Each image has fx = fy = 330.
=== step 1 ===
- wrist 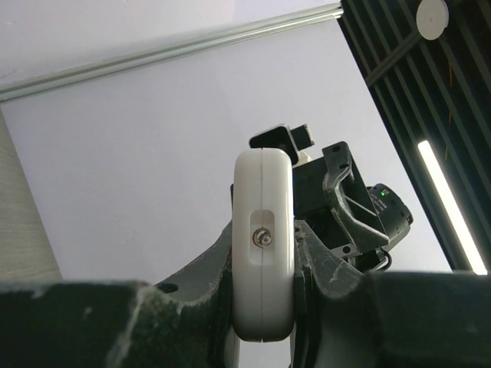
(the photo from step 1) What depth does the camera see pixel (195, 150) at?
87 centimetres

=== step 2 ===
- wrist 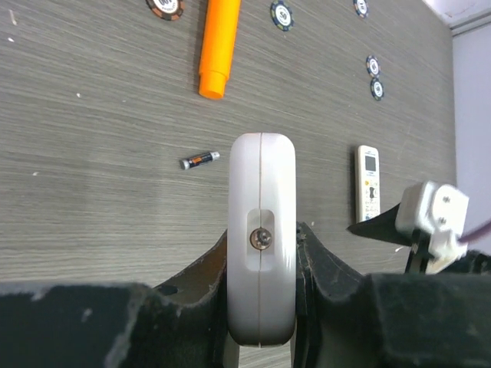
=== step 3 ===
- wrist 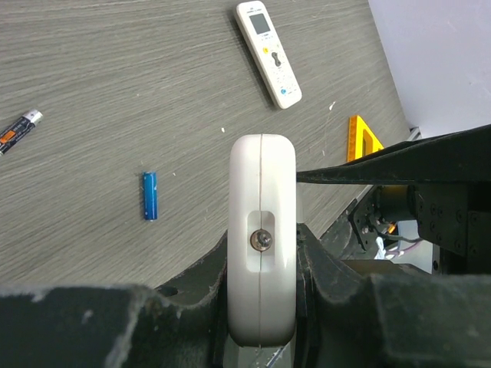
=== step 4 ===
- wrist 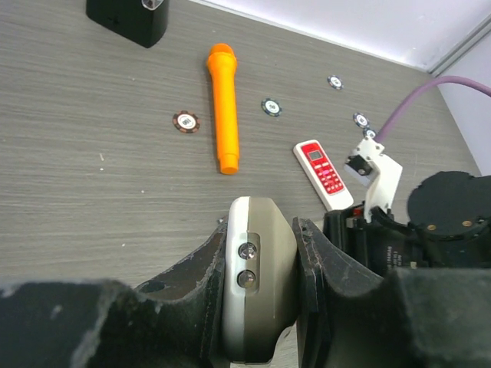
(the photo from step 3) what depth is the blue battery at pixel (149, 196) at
30 centimetres

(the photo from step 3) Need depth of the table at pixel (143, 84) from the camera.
31 centimetres

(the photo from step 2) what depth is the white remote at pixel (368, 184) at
49 centimetres

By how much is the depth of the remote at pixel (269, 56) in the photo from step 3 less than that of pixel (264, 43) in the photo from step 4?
28 centimetres

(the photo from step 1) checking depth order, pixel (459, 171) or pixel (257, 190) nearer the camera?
pixel (257, 190)

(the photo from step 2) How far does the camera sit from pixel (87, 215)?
29 centimetres

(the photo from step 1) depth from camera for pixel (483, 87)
191 centimetres

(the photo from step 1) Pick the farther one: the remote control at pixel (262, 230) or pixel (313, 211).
pixel (313, 211)

